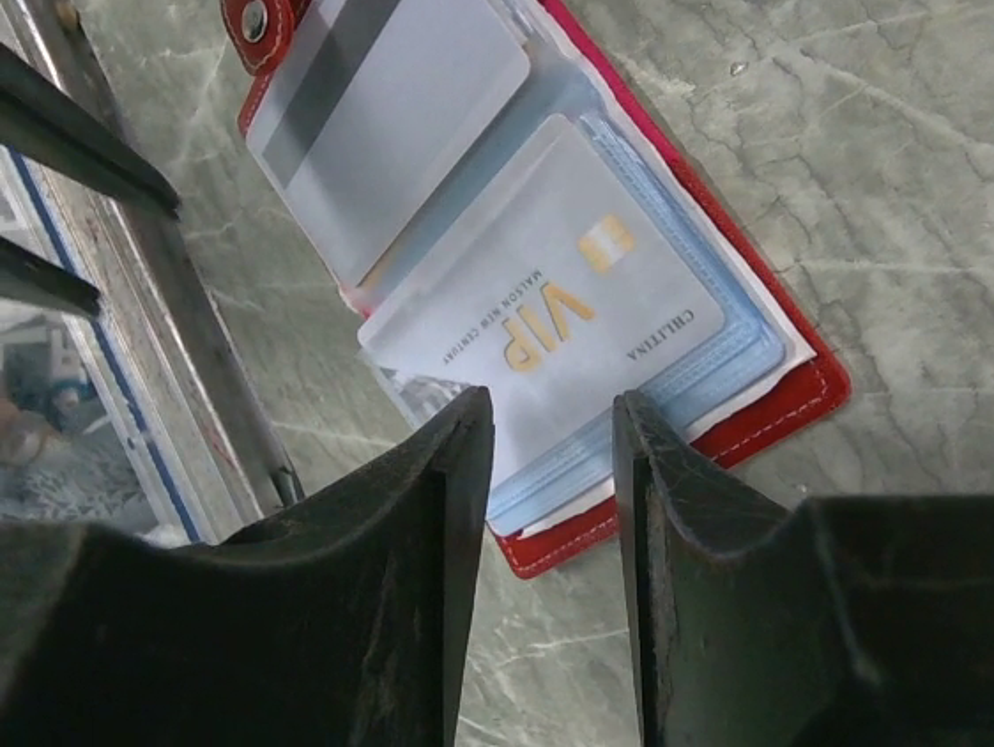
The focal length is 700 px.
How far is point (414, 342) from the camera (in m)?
0.173
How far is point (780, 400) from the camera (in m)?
0.138
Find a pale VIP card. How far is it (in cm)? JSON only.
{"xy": [556, 300], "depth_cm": 15.1}
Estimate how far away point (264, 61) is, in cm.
15.7
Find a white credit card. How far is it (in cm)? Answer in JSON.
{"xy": [402, 64], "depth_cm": 15.9}
